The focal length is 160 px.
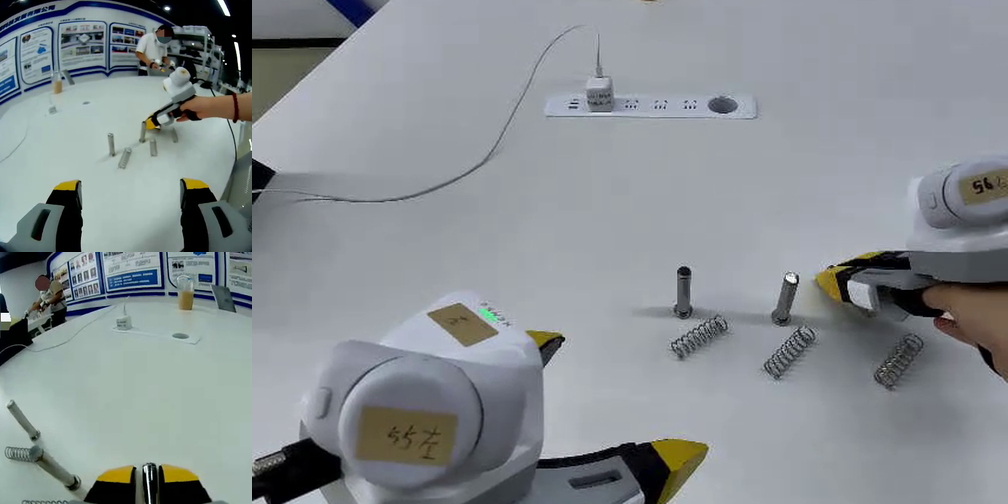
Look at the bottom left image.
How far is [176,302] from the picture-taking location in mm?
1929

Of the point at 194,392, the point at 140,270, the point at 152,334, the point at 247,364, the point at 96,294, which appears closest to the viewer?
the point at 194,392

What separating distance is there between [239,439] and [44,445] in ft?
0.699

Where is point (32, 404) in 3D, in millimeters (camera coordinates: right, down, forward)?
(-156, 38, 219)

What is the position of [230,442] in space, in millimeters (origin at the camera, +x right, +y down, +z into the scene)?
(100, 61, 115)

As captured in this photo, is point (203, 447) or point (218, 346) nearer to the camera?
point (203, 447)

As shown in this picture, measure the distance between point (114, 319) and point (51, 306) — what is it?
6.402 feet

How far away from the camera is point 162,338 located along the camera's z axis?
34.7cm

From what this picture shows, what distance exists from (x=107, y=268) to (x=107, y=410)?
292.6 centimetres

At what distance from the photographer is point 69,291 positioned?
324.1 centimetres

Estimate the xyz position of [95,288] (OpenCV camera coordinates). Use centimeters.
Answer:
(-66.8, -181.5, 270.6)

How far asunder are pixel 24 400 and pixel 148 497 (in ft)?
0.821

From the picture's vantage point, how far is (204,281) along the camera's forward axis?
1.490 m

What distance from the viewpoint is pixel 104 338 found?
404mm

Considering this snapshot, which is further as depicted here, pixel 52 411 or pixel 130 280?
pixel 130 280

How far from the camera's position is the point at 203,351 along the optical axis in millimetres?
275

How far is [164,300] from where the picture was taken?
2.031m

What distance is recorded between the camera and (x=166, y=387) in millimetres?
200

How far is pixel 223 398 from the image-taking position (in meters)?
0.164

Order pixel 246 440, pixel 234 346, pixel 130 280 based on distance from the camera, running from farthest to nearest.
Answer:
pixel 130 280
pixel 234 346
pixel 246 440

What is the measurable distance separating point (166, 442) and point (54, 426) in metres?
0.136

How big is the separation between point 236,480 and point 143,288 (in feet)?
8.303

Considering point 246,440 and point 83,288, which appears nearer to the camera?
point 246,440
